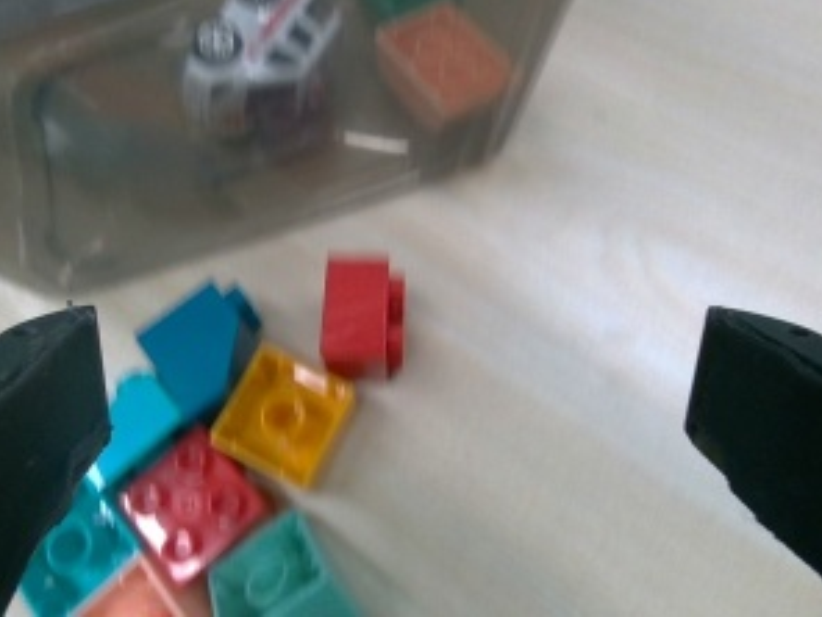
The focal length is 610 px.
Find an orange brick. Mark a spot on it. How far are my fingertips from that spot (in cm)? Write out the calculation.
Where the fingertips would meet: pixel (391, 318), depth ≈ 11.2 cm
Orange brick: pixel (445, 65), depth ≈ 15.8 cm
Forward = object depth − fingertip depth = 15.8 − 11.2 = 4.6 cm
Right of the fingertips ≈ 1.8 cm
Down from the fingertips ≈ -6.4 cm
Total distance = √(forward² + right² + down²) = √(4.6² + 1.8² + (-6.4)²) = 8.1 cm
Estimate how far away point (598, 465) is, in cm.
18.4
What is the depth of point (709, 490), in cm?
17.8
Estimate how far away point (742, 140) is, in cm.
22.2
